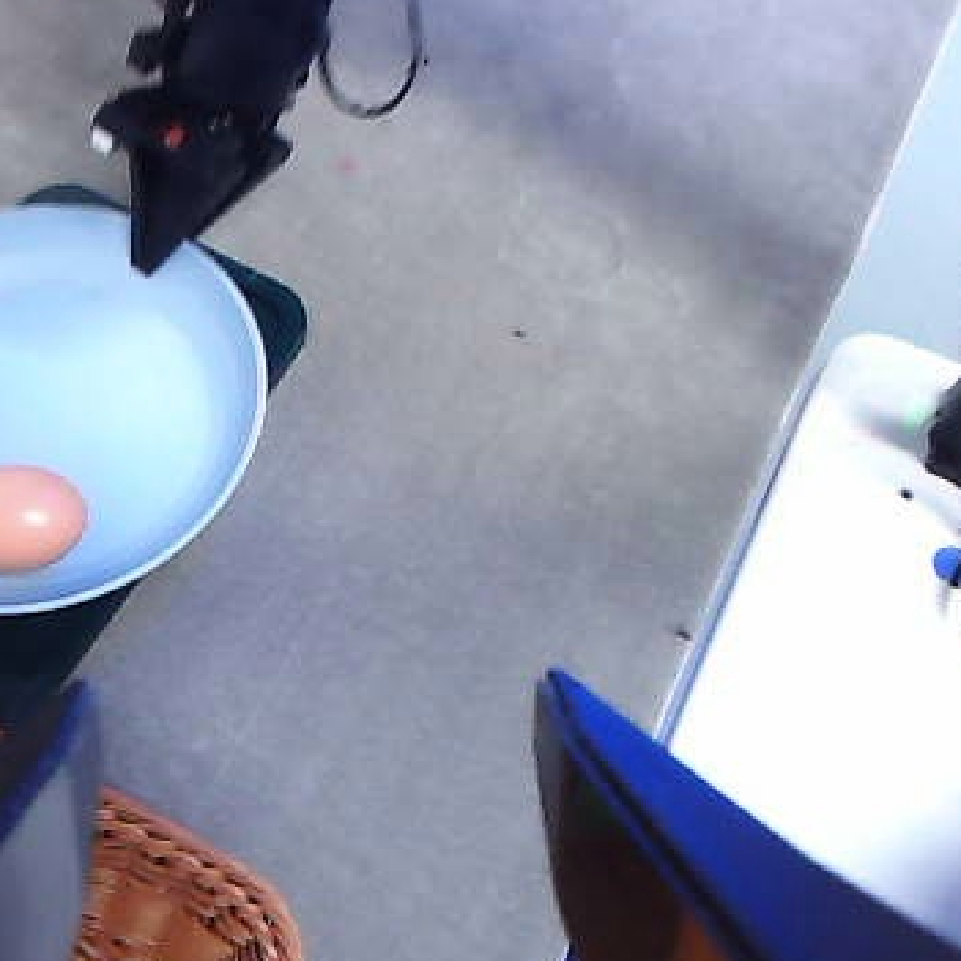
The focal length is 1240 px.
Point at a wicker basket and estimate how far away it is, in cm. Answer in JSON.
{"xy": [203, 918], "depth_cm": 41.9}
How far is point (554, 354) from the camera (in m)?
0.605
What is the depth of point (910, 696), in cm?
51.7
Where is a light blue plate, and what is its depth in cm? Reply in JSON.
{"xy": [28, 343], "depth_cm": 59.2}
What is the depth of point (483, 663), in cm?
52.1
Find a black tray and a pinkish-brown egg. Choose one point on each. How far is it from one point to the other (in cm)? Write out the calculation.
Black tray: pixel (283, 318), depth: about 60.6 cm
Pinkish-brown egg: pixel (12, 516), depth: about 50.3 cm
Gap in the image plane: about 13.7 cm
Depth gap = 60.6 - 50.3 = 10.3 cm
Total distance = sqrt(gap in the image plane^2 + depth gap^2) = sqrt(13.7^2 + 10.3^2) = 17.1 cm
